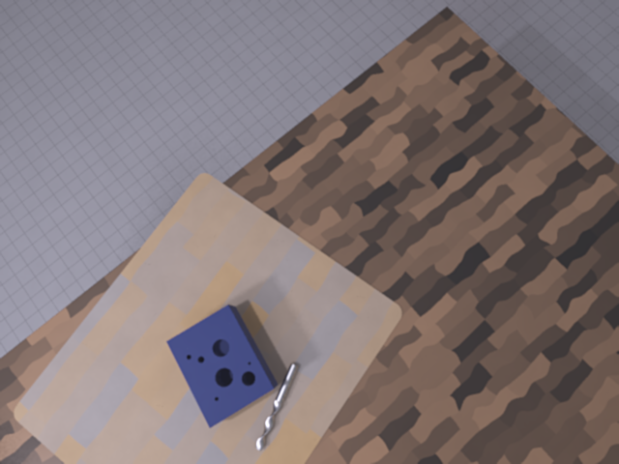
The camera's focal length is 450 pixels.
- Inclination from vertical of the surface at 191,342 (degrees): 90
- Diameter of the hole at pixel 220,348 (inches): 1
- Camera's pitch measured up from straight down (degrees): 13
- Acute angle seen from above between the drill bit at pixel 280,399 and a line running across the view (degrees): 66
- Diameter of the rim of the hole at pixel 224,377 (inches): 1
